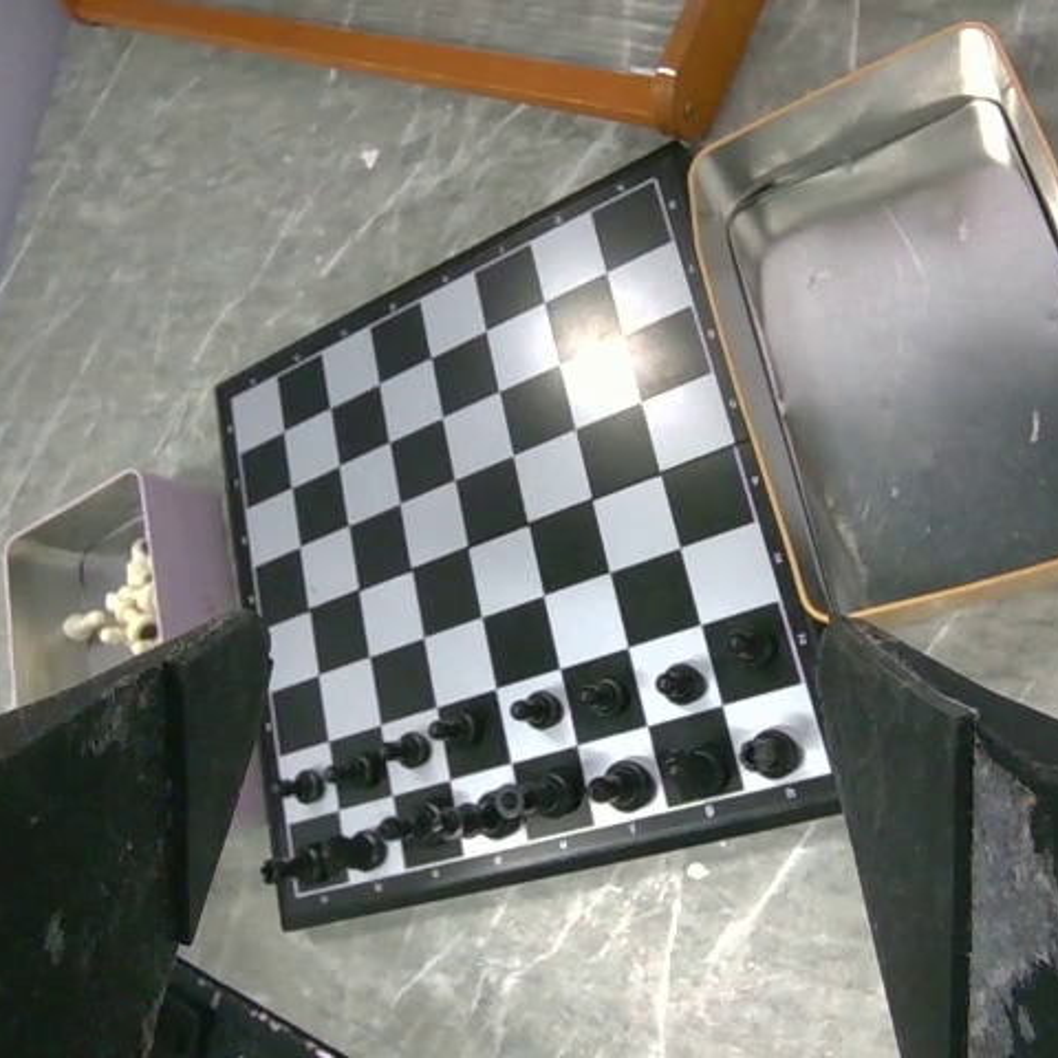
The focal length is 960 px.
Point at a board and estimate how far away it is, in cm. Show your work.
Position in the image: (503, 534)
Endpoints: (434, 269), (567, 869)
Span in the image = sqrt((567 - 434)**2 + (869 - 269)**2) = 615 px
Real span ~ 28.0 cm
Depth = focal length * real span / span in the image = 960 * 28.0 / 615 = 43.7 cm
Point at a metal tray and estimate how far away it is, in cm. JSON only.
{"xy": [953, 428], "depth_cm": 35.2}
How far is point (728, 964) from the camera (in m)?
0.358
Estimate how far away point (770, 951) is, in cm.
35.2
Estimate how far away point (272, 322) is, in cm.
53.3
